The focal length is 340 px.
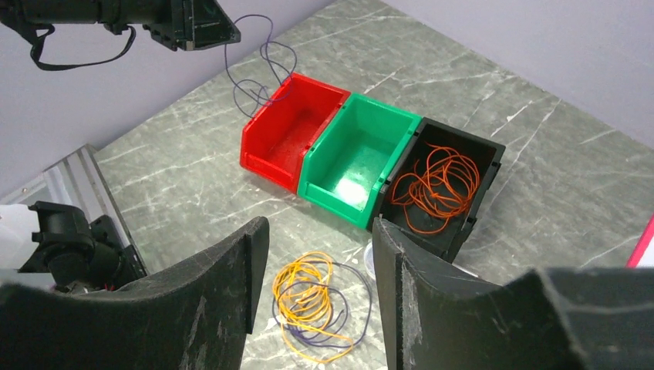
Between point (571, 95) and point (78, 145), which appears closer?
point (571, 95)

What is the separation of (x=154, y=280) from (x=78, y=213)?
47.6 centimetres

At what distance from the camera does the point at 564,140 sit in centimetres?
52.6

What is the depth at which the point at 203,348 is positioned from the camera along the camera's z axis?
7.5 centimetres

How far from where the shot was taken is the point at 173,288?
0.07 m

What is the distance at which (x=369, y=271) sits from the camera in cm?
43.3

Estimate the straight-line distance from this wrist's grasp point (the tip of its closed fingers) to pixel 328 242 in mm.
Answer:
358

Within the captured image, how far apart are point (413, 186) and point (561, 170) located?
0.23 m

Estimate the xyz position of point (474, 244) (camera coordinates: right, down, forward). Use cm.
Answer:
(19.8, 8.6, 46.7)

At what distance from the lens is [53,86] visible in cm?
57.4

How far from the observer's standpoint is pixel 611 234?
447 mm

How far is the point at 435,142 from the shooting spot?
0.50 m

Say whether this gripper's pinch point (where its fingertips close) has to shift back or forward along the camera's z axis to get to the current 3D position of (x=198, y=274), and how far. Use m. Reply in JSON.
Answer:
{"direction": "back", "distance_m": 0.068}

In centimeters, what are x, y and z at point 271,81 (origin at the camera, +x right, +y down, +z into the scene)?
(-12.9, -21.2, 69.4)

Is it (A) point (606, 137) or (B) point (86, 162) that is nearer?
(A) point (606, 137)

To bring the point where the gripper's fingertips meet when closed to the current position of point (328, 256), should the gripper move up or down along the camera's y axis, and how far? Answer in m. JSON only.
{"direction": "down", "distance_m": 0.088}

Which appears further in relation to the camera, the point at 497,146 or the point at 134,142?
the point at 134,142

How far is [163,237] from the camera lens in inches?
21.51

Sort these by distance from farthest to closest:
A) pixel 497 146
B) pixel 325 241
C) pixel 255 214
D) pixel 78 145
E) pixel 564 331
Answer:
pixel 78 145
pixel 255 214
pixel 325 241
pixel 497 146
pixel 564 331

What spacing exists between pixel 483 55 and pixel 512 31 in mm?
76

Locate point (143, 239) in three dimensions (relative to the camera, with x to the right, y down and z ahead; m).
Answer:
(-0.314, 0.093, 0.551)

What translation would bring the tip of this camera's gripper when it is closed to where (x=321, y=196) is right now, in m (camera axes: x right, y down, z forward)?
(-0.010, 0.000, 0.343)

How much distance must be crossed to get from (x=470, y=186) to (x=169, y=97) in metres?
0.63

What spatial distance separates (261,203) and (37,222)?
11.18 inches

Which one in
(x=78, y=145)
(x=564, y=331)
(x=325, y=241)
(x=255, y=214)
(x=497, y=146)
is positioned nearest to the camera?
(x=564, y=331)

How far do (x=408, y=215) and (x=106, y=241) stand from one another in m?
0.48

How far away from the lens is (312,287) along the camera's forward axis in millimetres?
468
